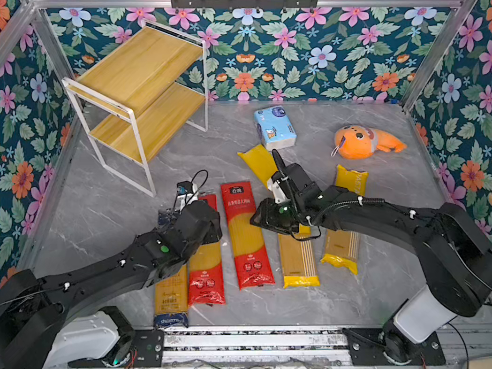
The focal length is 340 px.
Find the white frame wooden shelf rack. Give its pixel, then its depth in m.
(150, 85), 0.815 m
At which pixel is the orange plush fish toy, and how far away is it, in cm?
(354, 141), 101.8 cm
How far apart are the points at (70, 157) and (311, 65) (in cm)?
84.7
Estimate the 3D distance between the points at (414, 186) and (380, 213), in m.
0.549
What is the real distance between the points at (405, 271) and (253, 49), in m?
0.754
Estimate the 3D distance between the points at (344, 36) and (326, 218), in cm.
64.1
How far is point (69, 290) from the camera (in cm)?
46.8
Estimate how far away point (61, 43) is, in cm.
107.9
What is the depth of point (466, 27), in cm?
97.3
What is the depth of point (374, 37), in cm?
106.5
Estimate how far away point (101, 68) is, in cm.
85.2
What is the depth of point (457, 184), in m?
1.026
